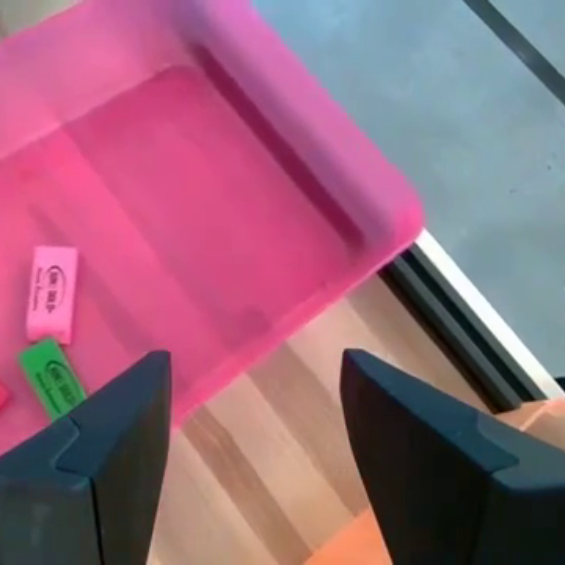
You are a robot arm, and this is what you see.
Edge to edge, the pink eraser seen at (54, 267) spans 0.9 inches.
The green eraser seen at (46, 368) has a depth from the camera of 9.8 inches.
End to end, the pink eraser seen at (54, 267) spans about 1.9 inches.
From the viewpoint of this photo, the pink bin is 11.8 inches away.
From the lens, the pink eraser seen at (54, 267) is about 10.4 inches away.
